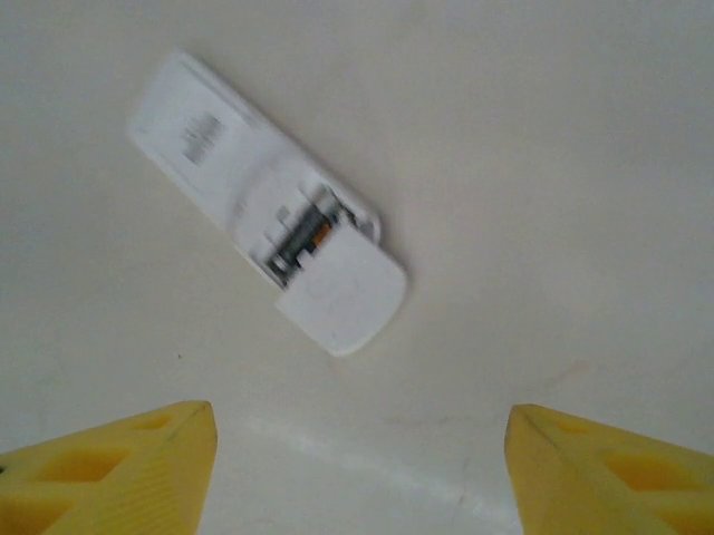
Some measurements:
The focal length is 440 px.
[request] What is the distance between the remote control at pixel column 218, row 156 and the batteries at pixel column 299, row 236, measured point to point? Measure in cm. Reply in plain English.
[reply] Taking depth into account, the remote control at pixel column 218, row 156 and the batteries at pixel column 299, row 236 are 5.7 centimetres apart.
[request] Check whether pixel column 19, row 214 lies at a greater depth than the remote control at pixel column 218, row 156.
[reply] Yes
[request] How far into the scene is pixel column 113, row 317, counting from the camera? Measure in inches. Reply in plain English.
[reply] Pixel column 113, row 317 is at a depth of 9.9 inches.
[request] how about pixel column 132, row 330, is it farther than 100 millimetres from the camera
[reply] Yes
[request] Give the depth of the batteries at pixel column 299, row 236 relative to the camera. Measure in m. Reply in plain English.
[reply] Seen from the camera, the batteries at pixel column 299, row 236 lies at a depth of 0.194 metres.
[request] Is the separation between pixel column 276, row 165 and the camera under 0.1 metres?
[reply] No
